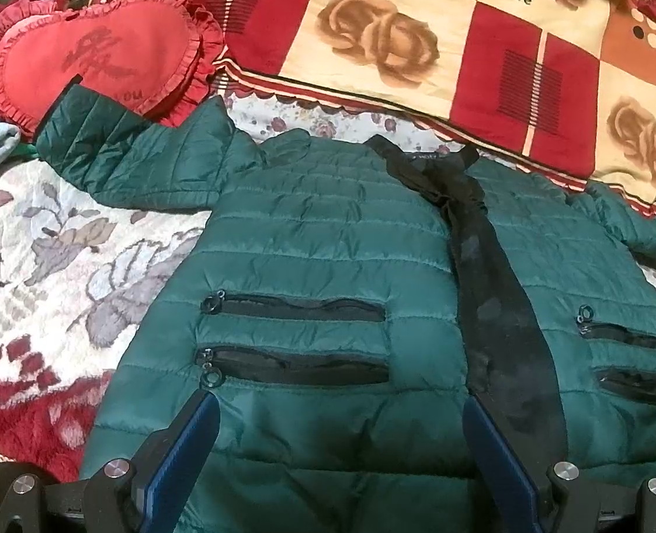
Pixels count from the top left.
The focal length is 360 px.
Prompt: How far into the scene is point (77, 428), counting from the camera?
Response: The depth is 187 mm.

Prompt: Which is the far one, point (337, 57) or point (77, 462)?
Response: Point (337, 57).

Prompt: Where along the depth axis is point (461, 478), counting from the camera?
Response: 141 mm, roughly.

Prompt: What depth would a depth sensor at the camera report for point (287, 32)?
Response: Approximately 504 mm.

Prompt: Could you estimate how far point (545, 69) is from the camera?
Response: The depth is 486 mm.

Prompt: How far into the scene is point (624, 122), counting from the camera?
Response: 470 mm.

